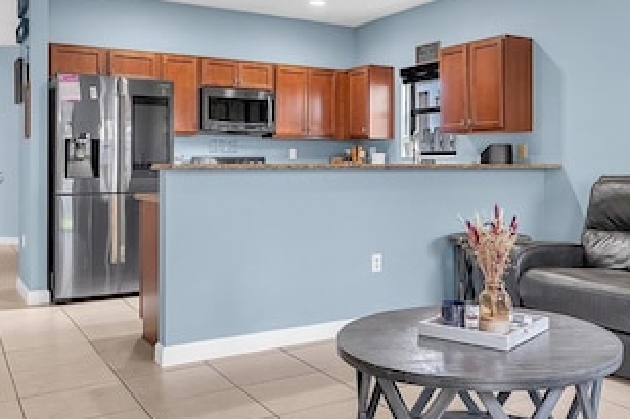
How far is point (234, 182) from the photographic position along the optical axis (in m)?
4.05

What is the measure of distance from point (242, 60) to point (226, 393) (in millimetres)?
4362

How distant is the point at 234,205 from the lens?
4059 millimetres

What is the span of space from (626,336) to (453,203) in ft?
5.50

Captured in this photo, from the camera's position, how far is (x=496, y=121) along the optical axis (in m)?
5.29

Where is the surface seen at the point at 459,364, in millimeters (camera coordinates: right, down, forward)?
(460, 488, 2132)

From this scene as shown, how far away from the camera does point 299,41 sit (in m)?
7.43

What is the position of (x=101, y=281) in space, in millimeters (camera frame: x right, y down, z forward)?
(-1735, 580, 5920)

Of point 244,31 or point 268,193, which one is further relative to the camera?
point 244,31

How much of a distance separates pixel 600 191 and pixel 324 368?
7.00ft

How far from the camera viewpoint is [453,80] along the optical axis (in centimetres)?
575

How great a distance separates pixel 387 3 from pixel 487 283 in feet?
15.5

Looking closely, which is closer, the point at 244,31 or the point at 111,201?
the point at 111,201

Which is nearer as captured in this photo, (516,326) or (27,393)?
(516,326)

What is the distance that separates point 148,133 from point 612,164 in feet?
12.6

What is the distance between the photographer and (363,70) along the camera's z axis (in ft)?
23.2

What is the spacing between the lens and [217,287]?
4071mm

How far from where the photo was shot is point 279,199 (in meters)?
4.18

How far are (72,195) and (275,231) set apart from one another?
2348 mm

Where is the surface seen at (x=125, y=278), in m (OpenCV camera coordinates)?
(-1.57, 0.58, 6.02)

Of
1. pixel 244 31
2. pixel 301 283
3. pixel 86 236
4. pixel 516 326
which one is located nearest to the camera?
pixel 516 326

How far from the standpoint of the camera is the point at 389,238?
456cm

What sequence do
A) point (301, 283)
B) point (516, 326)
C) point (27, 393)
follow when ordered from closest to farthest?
point (516, 326) < point (27, 393) < point (301, 283)
